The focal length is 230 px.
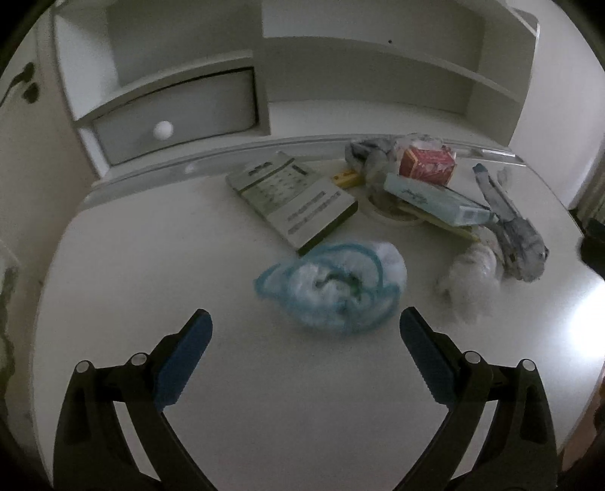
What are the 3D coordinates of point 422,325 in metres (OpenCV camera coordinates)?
(0.049, 0.031, 0.082)

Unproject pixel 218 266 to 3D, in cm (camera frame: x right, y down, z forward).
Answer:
(-6.3, 1.4, 16.8)

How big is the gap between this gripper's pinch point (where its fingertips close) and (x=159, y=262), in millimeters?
129

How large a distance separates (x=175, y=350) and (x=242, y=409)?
0.257 ft

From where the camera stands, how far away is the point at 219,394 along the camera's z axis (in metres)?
0.12

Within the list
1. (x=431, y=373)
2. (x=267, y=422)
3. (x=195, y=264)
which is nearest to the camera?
(x=431, y=373)

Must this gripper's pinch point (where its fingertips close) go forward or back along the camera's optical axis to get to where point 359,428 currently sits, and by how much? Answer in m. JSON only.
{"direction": "back", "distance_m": 0.025}

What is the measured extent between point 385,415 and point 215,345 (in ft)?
0.39

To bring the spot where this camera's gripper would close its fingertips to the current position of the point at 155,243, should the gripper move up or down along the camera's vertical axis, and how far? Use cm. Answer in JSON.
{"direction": "up", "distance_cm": 4.0}

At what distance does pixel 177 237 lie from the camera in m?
0.18

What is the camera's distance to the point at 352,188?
0.20m

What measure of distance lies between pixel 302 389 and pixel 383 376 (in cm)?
5.2

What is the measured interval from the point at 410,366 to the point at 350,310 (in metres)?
0.06

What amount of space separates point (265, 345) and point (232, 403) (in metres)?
0.04

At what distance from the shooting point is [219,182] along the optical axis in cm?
22.4

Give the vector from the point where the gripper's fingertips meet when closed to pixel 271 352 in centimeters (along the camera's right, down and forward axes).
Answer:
(-1.9, 3.1, 0.5)

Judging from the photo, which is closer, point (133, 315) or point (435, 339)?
point (435, 339)

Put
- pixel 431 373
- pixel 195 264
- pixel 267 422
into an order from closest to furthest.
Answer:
1. pixel 431 373
2. pixel 267 422
3. pixel 195 264

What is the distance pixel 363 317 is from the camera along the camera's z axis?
0.13 m

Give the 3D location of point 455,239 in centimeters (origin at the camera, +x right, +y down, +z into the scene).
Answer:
(13.9, -0.8, 17.5)

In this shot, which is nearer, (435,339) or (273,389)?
(435,339)

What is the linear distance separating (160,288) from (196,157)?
15.8 cm

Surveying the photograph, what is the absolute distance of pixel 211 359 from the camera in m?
0.13

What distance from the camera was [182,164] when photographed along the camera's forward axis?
23.2 cm

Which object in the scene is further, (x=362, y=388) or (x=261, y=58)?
(x=261, y=58)

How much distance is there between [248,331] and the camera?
142 mm

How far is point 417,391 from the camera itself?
0.12 m
